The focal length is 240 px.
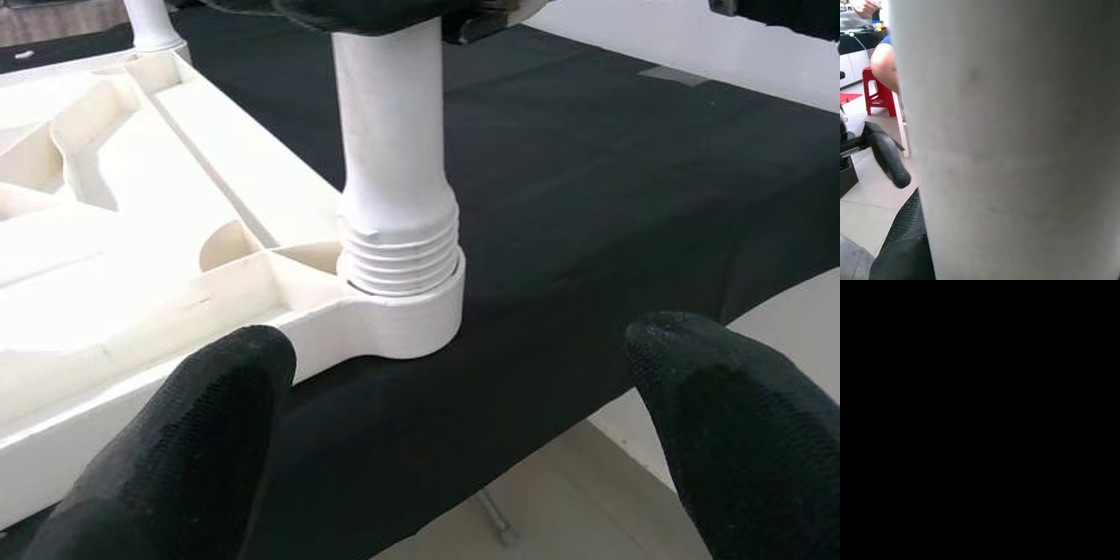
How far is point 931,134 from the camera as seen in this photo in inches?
2.17

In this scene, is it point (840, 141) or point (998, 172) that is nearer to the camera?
point (998, 172)

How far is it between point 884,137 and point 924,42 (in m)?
0.18

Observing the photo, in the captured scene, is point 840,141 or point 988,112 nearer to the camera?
point 988,112

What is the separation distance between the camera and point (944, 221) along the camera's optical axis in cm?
6.3

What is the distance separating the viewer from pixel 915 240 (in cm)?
6.8

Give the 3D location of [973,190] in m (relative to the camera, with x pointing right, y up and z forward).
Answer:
(-0.002, -0.012, 0.056)

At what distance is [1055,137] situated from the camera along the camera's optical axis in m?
0.05

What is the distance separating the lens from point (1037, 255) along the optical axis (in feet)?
0.20

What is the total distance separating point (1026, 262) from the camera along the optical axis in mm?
62

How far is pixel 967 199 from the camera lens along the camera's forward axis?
57 mm

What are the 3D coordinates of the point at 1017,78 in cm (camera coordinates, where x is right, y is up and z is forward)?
(0.7, 1.2, 4.6)

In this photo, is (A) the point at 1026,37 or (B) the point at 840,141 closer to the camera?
(A) the point at 1026,37

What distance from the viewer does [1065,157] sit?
0.162 ft

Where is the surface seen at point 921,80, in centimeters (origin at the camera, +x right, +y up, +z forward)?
(-1.3, 1.3, 5.1)

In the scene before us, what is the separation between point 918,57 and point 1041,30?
2.5 cm

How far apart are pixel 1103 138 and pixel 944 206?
0.04 m

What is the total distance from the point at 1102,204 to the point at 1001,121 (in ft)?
0.10

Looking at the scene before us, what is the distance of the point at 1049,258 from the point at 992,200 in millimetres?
23

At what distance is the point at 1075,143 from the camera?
0.159ft
